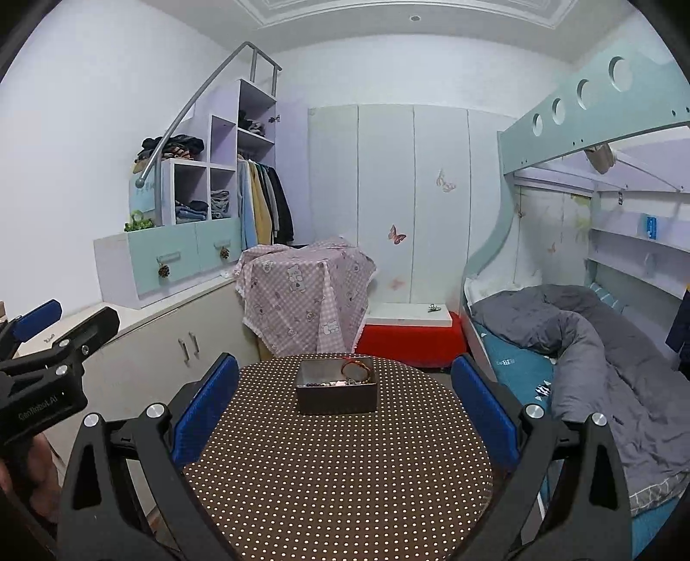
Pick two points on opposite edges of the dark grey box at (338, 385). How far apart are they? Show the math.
Real size ≈ 14.3 cm
Edges: (295, 387), (379, 384)
Size in the image = √((379 - 295)² + (387 - 384)²) = 84 px
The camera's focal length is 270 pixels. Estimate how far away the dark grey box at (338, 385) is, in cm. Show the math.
Distance from the camera = focal length · real size / size in the image = 270 · 14.3 / 84 = 46.0 cm
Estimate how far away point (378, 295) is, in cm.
194.4
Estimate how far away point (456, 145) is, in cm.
155.0
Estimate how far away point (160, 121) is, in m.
1.043
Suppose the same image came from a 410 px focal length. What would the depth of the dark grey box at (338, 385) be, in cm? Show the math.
Distance from the camera = focal length · real size / size in the image = 410 · 14.3 / 84 = 69.8 cm
